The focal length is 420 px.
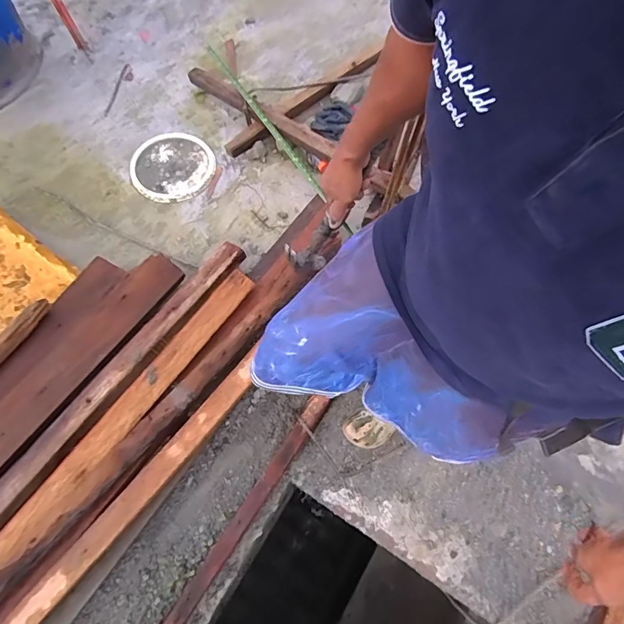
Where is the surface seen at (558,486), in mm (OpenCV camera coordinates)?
(704, 500, 1168)

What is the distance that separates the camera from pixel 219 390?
1092 mm

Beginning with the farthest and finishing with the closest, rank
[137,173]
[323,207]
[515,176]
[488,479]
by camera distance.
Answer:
[137,173]
[323,207]
[488,479]
[515,176]

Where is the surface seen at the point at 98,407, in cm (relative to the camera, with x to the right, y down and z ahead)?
(-57.0, 25.7, 114.0)

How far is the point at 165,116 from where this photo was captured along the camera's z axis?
1700 mm

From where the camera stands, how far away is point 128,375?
46.12 inches

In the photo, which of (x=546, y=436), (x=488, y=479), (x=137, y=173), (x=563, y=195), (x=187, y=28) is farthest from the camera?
(x=187, y=28)

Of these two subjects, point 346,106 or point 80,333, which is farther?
point 346,106

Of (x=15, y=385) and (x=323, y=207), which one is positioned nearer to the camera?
(x=15, y=385)

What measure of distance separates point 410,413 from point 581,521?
753mm

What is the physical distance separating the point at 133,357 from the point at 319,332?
0.769 metres

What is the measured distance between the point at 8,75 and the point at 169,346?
4.562 ft

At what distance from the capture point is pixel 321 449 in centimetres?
119.8

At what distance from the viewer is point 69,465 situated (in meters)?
1.041

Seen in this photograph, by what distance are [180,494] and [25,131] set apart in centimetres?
148.7

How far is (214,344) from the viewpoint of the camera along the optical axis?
3.850ft

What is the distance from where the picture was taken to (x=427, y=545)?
112.4cm

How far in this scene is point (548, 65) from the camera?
0.198m

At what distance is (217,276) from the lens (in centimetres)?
130.1

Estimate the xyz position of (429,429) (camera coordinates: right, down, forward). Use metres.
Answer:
(0.210, 0.211, 0.741)

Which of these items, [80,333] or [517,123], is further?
[80,333]

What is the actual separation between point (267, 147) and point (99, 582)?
1.478 metres

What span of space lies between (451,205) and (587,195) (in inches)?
4.69
